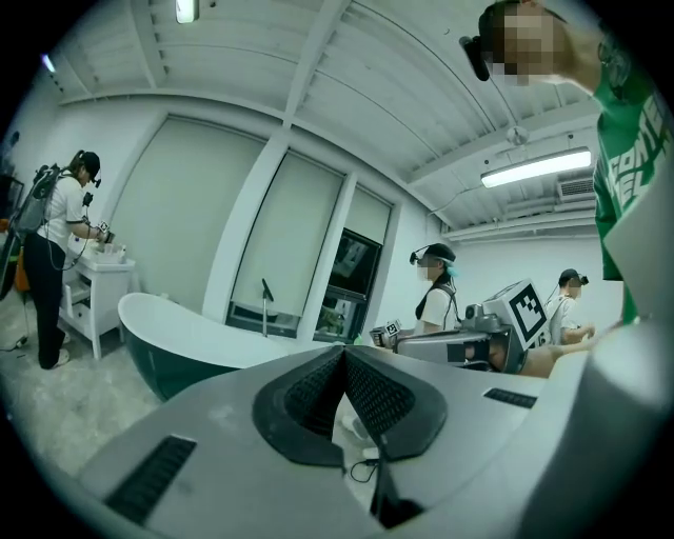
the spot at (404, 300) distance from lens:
203.9 cm
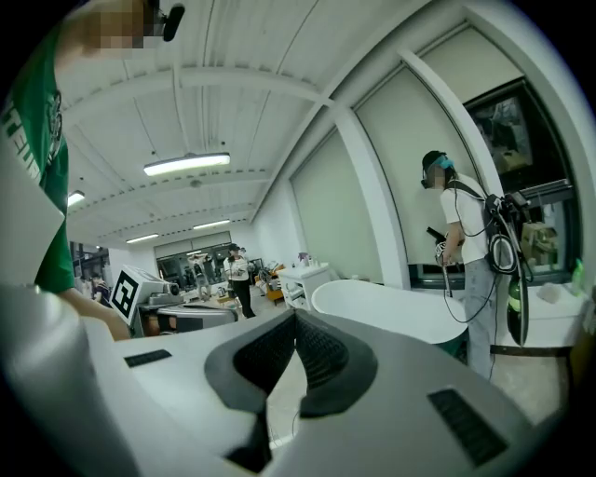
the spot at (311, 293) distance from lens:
182.1 cm
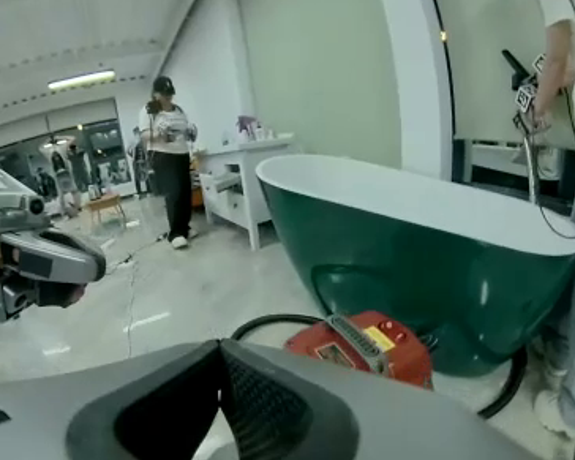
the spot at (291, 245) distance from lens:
96.2 cm
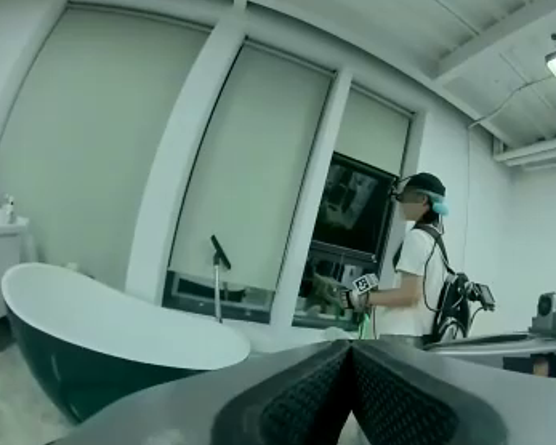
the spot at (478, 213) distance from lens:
180.2 cm
